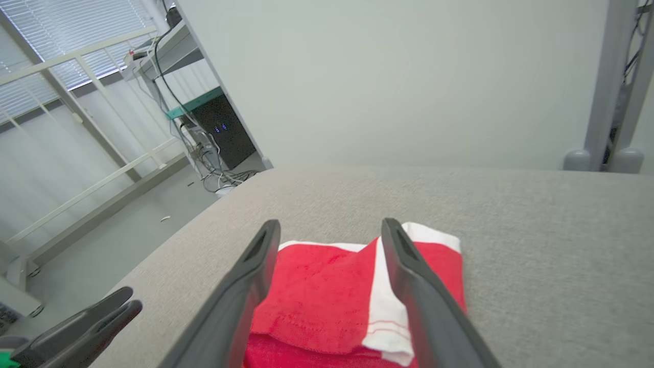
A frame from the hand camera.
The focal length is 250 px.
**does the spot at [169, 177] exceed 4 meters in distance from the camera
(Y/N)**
N

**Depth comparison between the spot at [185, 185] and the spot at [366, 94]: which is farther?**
the spot at [185, 185]

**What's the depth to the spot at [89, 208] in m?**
~2.05 meters

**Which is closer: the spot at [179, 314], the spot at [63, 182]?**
the spot at [179, 314]

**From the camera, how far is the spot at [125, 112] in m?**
~2.10 meters

